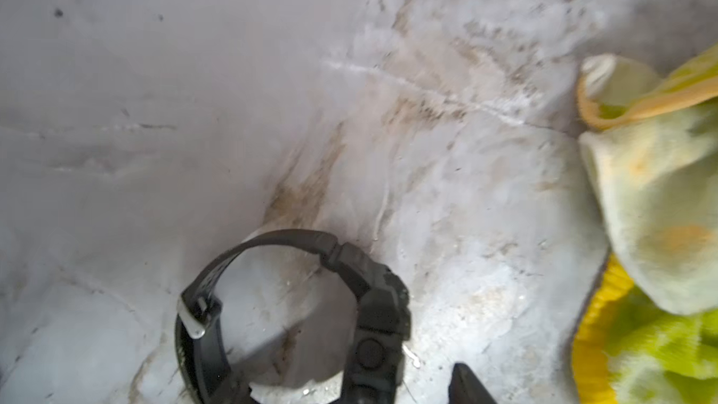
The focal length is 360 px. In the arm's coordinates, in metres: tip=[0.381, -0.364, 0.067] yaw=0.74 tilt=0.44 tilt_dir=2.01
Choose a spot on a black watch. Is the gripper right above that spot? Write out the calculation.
Black watch: at (370, 349)
Spot straight below the gripper: (340, 379)
Error right in the picture: about 0.009 m
Error up in the picture: about 0.007 m
Picture right, in the arm's axes = (cos(yaw), sin(yaw)) = (cos(0.74), sin(0.74)) = (0.738, 0.674)
Picture up, in the arm's axes = (-sin(yaw), cos(yaw)) = (-0.674, 0.738)
Move = error right * picture right + error up * picture up = 0.009 * (0.738, 0.674) + 0.007 * (-0.674, 0.738) = (0.002, 0.011) m
Goal = tip + move = (0.381, -0.364) + (0.002, 0.011) = (0.383, -0.353) m
Length of the move = sqrt(0.002^2 + 0.011^2) = 0.011 m
Lined up (within 0.02 m)? 0.011 < 0.02, so yes
